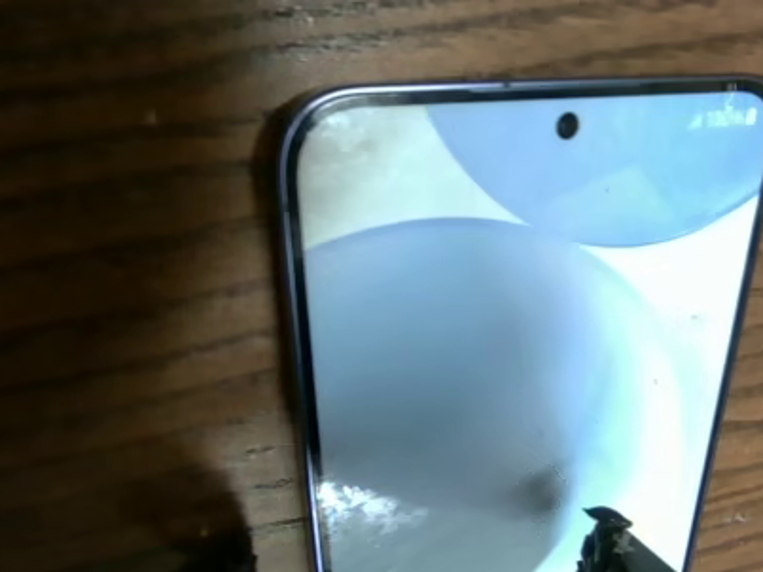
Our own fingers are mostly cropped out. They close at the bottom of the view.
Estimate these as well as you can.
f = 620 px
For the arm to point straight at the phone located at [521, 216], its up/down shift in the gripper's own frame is 5 centimeters up.
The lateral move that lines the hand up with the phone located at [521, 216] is 2 centimeters to the right.
